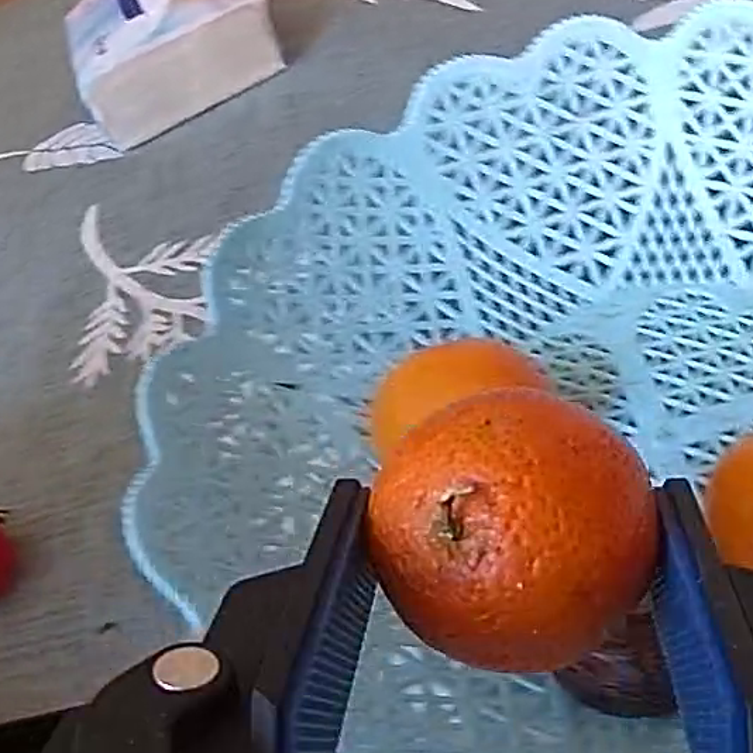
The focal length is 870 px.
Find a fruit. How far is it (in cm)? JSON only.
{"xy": [509, 519], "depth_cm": 10.1}
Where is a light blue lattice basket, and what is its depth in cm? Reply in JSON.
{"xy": [743, 220], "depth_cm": 23.1}
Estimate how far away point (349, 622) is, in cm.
9.9
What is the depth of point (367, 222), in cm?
23.8
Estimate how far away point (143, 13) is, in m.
0.367
